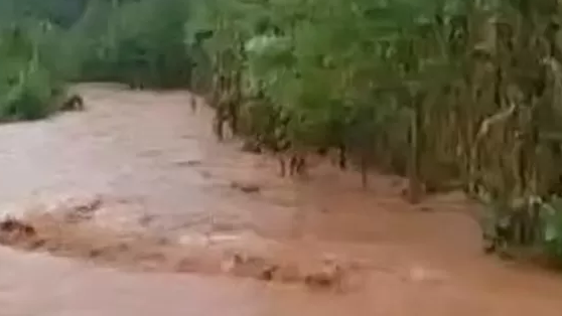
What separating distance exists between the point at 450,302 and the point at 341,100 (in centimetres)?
374

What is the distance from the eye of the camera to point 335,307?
228 inches

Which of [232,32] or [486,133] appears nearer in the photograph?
[486,133]

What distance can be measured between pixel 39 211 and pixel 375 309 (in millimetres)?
3620

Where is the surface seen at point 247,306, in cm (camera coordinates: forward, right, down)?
(580, -14, 64)

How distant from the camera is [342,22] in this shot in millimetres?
8809

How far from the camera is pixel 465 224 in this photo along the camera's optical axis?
7803 mm

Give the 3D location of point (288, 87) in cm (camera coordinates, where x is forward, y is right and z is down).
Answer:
(989, 6, -52)

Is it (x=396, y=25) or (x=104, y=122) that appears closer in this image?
(x=396, y=25)

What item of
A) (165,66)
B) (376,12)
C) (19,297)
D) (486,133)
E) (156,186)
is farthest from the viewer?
(165,66)

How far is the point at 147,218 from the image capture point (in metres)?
8.56

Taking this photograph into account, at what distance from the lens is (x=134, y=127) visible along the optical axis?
1521 cm

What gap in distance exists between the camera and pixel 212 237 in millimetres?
7839

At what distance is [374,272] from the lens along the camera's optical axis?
6616 mm

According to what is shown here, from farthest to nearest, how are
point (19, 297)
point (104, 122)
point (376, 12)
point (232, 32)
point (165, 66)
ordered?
point (165, 66) > point (104, 122) > point (232, 32) > point (376, 12) > point (19, 297)

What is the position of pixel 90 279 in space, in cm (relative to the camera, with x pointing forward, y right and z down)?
(652, -92, 59)

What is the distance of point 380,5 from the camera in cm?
841

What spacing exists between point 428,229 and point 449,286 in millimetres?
1556

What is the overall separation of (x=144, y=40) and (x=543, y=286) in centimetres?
1635

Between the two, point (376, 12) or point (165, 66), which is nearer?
point (376, 12)

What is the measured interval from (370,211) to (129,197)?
186cm

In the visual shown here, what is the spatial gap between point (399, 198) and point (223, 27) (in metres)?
5.45

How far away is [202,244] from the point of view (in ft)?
24.8
